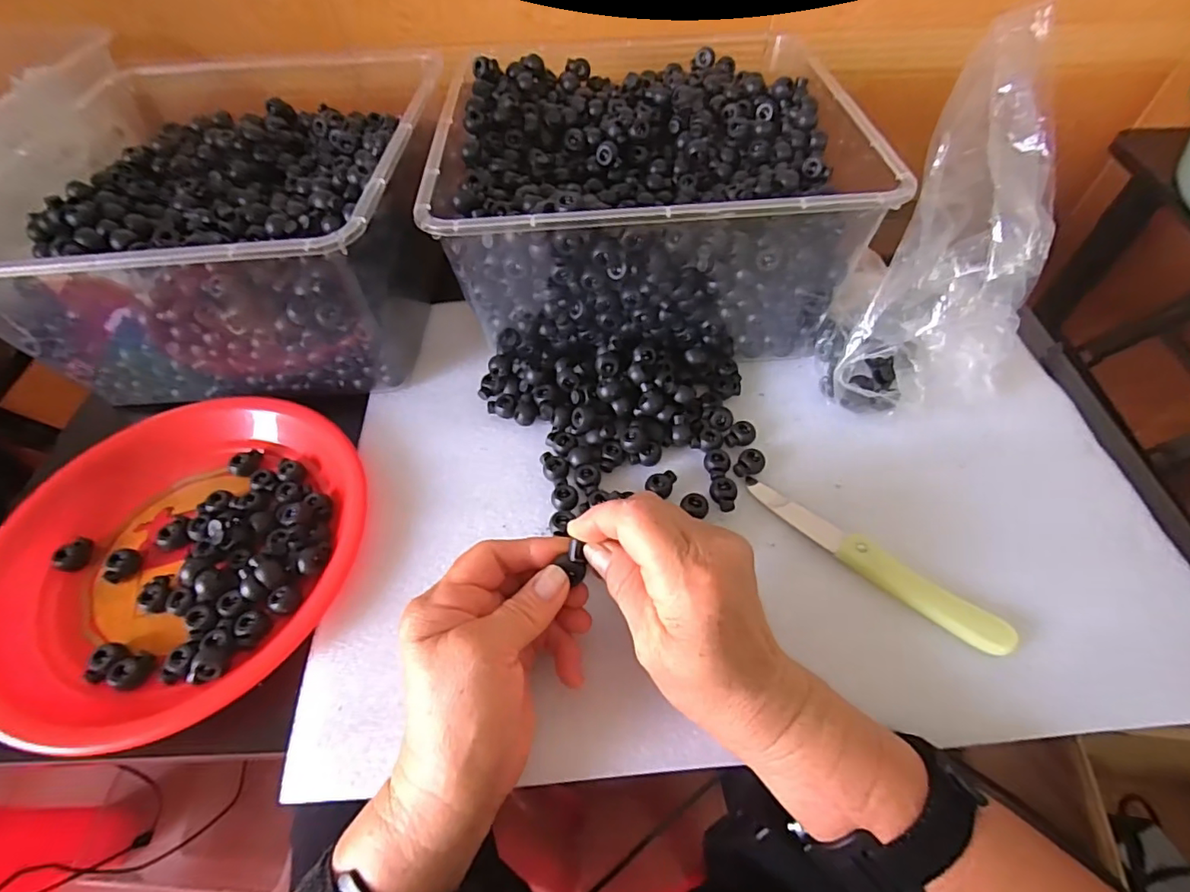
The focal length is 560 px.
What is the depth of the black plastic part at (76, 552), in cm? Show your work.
Opposite edges: (52, 565), (95, 544)
Real size parallel to the image plane ≈ 3.1 cm
Size in the image = √((95 − 52)² + (565 − 544)²) = 48 px
Depth = focal length × real size ÷ size in the image = 560 × 3.1 ÷ 48 = 36.2 cm
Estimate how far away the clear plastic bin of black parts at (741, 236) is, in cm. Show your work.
Opposite edges: (417, 193), (915, 193)
Real size parallel to the image plane ≈ 40.9 cm
Size in the image = 915 − 417 = 498 px
Depth = focal length × real size ÷ size in the image = 560 × 40.9 ÷ 498 = 46.0 cm
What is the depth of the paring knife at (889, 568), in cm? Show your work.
Opposite edges: (747, 490), (1017, 645)
Real size parallel to the image plane ≈ 18.8 cm
Size in the image = √((1017 − 747)² + (645 − 490)²) = 311 px
Depth = focal length × real size ÷ size in the image = 560 × 18.8 ÷ 311 = 33.9 cm
